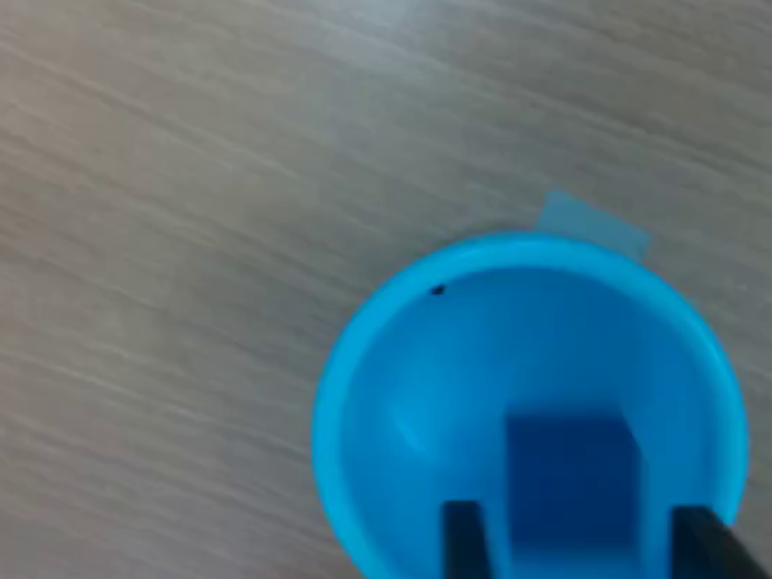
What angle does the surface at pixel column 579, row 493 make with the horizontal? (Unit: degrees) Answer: 67°.
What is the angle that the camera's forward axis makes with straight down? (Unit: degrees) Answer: 14°.
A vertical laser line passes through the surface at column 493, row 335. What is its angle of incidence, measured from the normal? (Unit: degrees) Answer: 2°.
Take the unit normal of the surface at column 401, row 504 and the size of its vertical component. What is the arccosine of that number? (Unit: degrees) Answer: 90°.
